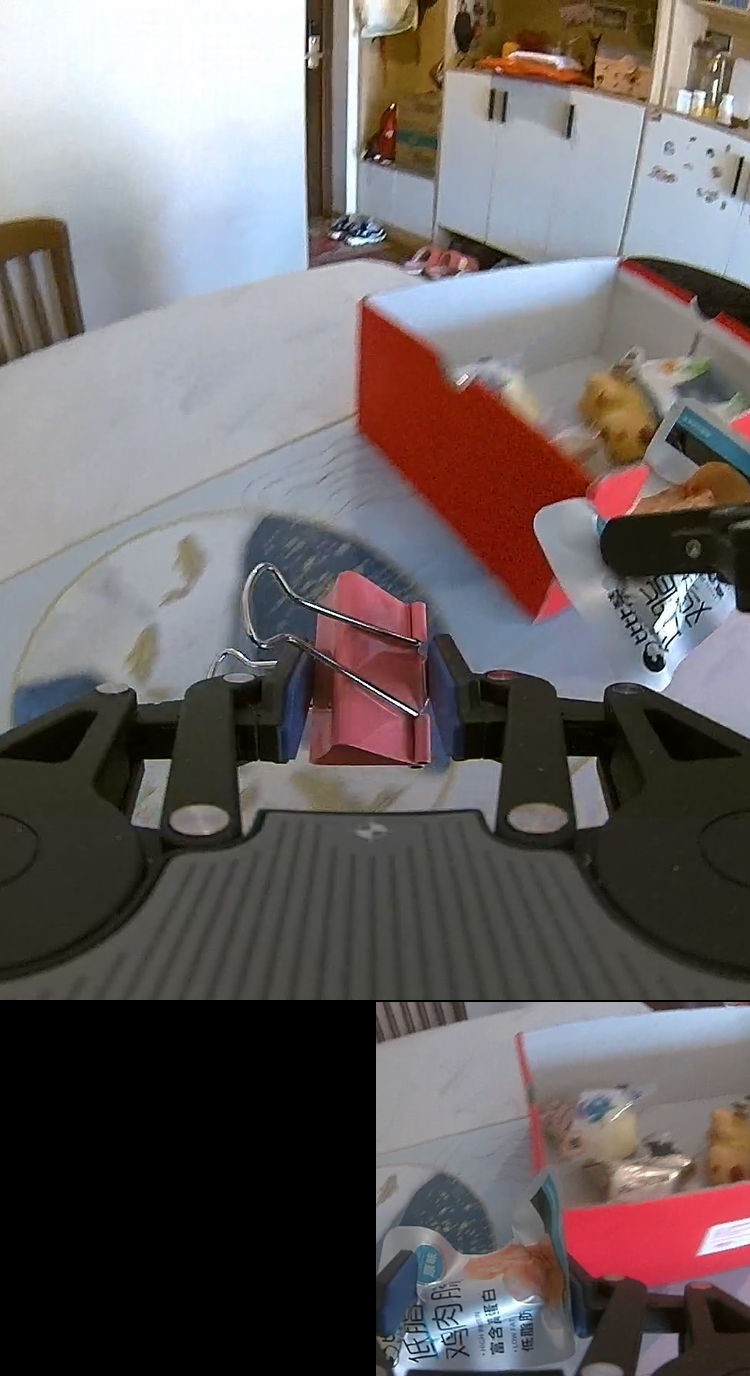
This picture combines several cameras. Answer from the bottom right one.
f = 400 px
- i need the depth for the pouch seen at (489, 1315)
Round it. Answer in a sentence.
- In this image, the depth of the pouch seen at (489, 1315) is roughly 0.13 m.
- Is the spot at pixel (568, 1136) less than 0.8 m away from where the picture was taken? (yes/no)
- Yes.
- Tell me how far into the scene the spot at pixel (574, 1009) sits, measured from the camera. Round it. Answer in a sentence.
- Looking through the camera, the spot at pixel (574, 1009) is about 0.61 m away.
